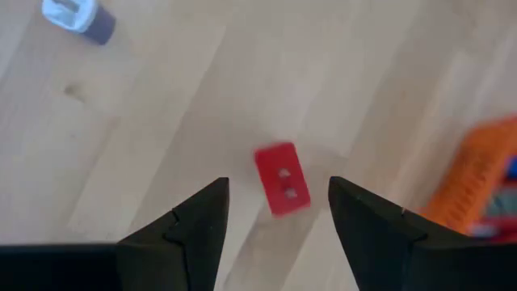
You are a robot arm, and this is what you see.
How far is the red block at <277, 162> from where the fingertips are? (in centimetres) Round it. About 6 cm
